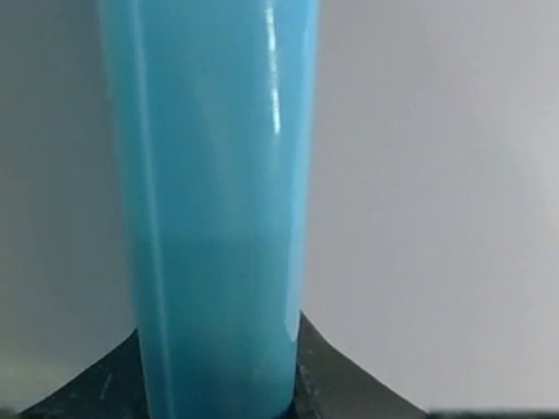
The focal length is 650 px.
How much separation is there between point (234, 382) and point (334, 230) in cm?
40.2

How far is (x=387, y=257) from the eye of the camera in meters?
0.494

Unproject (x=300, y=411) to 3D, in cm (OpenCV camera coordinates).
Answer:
(0.2, 2.4, 7.6)

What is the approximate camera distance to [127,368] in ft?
0.302

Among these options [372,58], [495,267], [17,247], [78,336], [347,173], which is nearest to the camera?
[17,247]

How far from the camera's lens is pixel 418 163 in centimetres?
46.1

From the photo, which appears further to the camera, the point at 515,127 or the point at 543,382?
the point at 543,382

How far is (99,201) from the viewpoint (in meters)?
0.291

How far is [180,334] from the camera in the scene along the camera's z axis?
2.97 inches

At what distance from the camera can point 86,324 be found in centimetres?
32.1

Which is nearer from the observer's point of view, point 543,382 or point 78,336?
point 78,336

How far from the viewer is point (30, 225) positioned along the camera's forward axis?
0.295m

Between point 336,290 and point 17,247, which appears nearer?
point 17,247

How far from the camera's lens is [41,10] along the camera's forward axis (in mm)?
250

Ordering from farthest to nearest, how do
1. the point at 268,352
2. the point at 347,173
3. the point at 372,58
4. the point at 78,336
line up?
the point at 347,173
the point at 372,58
the point at 78,336
the point at 268,352

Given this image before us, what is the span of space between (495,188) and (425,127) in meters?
0.072

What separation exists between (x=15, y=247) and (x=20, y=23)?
106 millimetres

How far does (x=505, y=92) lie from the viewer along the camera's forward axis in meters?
0.444

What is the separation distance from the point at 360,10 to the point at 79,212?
0.231 metres

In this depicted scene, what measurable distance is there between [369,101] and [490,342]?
0.731 ft

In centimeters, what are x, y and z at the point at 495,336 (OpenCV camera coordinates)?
(17.0, 10.0, 51.9)

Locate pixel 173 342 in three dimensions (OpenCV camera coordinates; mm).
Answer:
(-13, 16, 76)

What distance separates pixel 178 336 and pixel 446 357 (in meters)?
0.483
